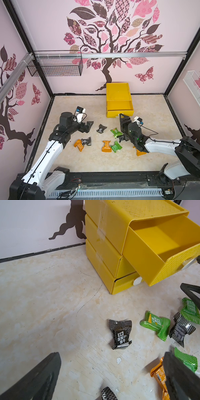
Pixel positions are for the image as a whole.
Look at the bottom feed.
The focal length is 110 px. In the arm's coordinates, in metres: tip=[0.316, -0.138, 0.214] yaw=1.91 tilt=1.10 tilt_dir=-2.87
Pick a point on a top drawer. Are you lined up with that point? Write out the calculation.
Top drawer: at (140, 258)
Going straight down, the gripper lands at: (98, 374)
Error right in the image ≈ 0.061 m
Error up in the image ≈ 0.159 m
Image right, in the arm's axes = (cos(yaw), sin(yaw)) = (cos(1.91), sin(1.91)) = (-0.333, 0.943)
Image up, in the arm's axes = (-sin(yaw), cos(yaw)) = (-0.943, -0.333)
Move = error right × image right + error up × image up = 0.061 × (-0.333, 0.943) + 0.159 × (-0.943, -0.333) = (-0.170, 0.005) m
Goal = tip + move = (0.316, -0.138) + (-0.170, 0.005) = (0.146, -0.133) m
Distance to move = √((-0.170)² + 0.005²) = 0.170 m
Lined up (within 0.02 m)? 0.170 ≥ 0.02, so no
